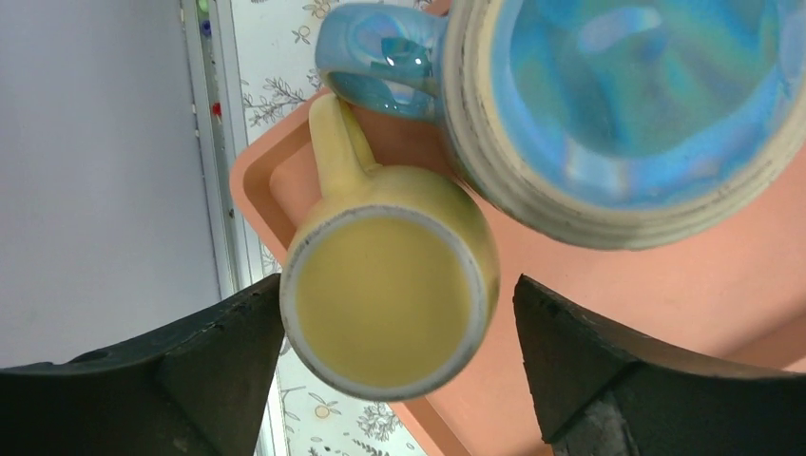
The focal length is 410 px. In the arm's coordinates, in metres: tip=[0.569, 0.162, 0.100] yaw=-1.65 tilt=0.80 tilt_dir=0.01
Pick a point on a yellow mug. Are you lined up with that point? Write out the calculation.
Yellow mug: at (385, 313)
Spot straight below the gripper: (398, 283)
Offset right in the picture ≈ 0.001 m
Offset up in the picture ≈ 0.000 m
Picture right, in the arm's axes = (cos(yaw), sin(yaw)) = (cos(-1.65), sin(-1.65)) = (-0.079, -0.997)
Picture up, in the arm's axes = (-sin(yaw), cos(yaw)) = (0.997, -0.079)
Move = offset right × picture right + offset up × picture up = 0.001 × (-0.079, -0.997) + 0.000 × (0.997, -0.079) = (0.000, -0.001) m
Goal = tip + move = (0.569, 0.162) + (0.000, -0.001) = (0.569, 0.161) m
Length of the move = √(0.000² + (-0.001)²) = 0.001 m
Lined up (within 0.02 m)? 0.001 < 0.02, so yes
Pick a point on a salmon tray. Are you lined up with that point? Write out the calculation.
Salmon tray: at (685, 304)
Spot straight below the gripper: (398, 283)
Offset right in the picture ≈ 0.137 m
Offset up in the picture ≈ -0.021 m
Picture right, in the arm's axes = (cos(yaw), sin(yaw)) = (cos(-1.65), sin(-1.65)) = (-0.079, -0.997)
Picture up, in the arm's axes = (-sin(yaw), cos(yaw)) = (0.997, -0.079)
Move = offset right × picture right + offset up × picture up = 0.137 × (-0.079, -0.997) + (-0.021) × (0.997, -0.079) = (-0.032, -0.135) m
Goal = tip + move = (0.569, 0.162) + (-0.032, -0.135) = (0.537, 0.027) m
Length of the move = √((-0.032)² + (-0.135)²) = 0.139 m
Lined up (within 0.02 m)? 0.139 ≥ 0.02, so no
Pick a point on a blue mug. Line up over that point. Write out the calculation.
Blue mug: at (637, 104)
Spot straight below the gripper: (398, 283)
Offset right in the picture ≈ 0.057 m
Offset up in the picture ≈ 0.051 m
Picture right, in the arm's axes = (cos(yaw), sin(yaw)) = (cos(-1.65), sin(-1.65)) = (-0.079, -0.997)
Picture up, in the arm's axes = (-sin(yaw), cos(yaw)) = (0.997, -0.079)
Move = offset right × picture right + offset up × picture up = 0.057 × (-0.079, -0.997) + 0.051 × (0.997, -0.079) = (0.046, -0.061) m
Goal = tip + move = (0.569, 0.162) + (0.046, -0.061) = (0.615, 0.101) m
Length of the move = √(0.046² + (-0.061)²) = 0.076 m
Already lined up (within 0.02 m)? 0.076 ≥ 0.02, so no
